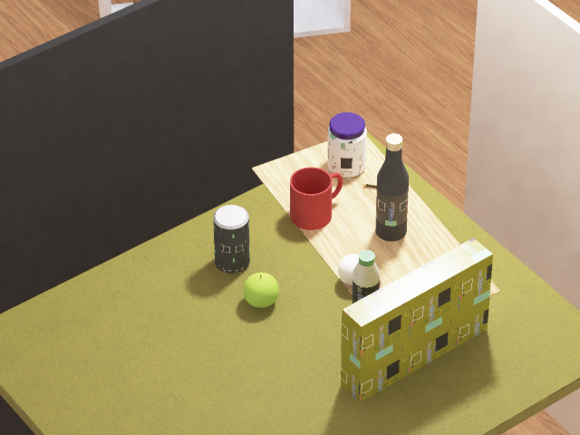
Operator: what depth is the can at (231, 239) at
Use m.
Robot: About 4.14 m from the camera.
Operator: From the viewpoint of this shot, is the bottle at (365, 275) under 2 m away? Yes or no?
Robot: no
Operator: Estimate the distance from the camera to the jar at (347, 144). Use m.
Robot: Looks like 4.34 m.
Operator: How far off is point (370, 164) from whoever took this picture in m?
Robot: It's about 4.43 m away.
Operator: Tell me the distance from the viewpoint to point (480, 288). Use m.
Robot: Point (480, 288) sits about 4.01 m away.
